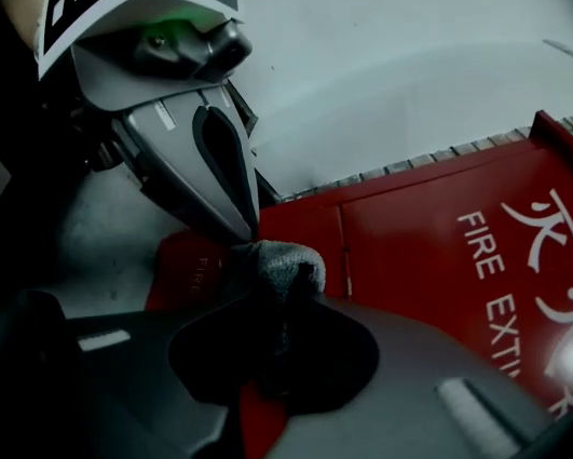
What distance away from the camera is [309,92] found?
346mm

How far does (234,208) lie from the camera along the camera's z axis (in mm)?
94

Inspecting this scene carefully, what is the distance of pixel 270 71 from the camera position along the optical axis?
1.013 feet

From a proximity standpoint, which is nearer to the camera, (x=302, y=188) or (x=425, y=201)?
(x=425, y=201)

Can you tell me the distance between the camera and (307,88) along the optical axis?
0.337 m

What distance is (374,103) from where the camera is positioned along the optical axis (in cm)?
22.2

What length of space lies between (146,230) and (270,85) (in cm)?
47.1

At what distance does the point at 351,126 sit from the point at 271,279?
318mm

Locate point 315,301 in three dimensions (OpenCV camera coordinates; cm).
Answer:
(1.6, 4.0, 8.8)

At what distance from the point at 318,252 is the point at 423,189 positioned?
0.293 ft

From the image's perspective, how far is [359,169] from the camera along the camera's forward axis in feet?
1.181

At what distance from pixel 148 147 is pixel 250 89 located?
47.8 cm

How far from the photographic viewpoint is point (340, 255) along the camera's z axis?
11.0 cm

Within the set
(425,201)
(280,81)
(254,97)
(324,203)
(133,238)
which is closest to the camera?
(425,201)

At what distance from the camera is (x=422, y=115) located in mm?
219

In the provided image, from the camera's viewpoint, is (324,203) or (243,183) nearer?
(243,183)

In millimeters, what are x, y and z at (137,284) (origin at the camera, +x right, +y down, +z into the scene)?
(-276, 113, 238)

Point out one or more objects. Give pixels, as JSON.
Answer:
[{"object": "red box", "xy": [445, 251]}]
